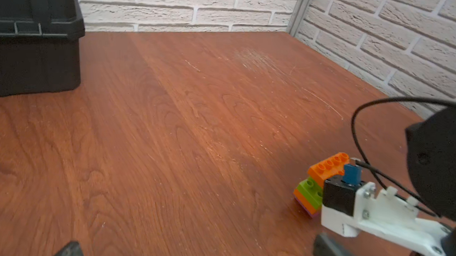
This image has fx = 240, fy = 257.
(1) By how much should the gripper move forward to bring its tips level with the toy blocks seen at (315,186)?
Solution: around 15.7 centimeters
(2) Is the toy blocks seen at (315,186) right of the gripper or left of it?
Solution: right
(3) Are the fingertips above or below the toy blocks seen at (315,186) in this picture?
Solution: below
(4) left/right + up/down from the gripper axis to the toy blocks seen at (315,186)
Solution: right by 13.6 centimeters, down by 11.9 centimeters
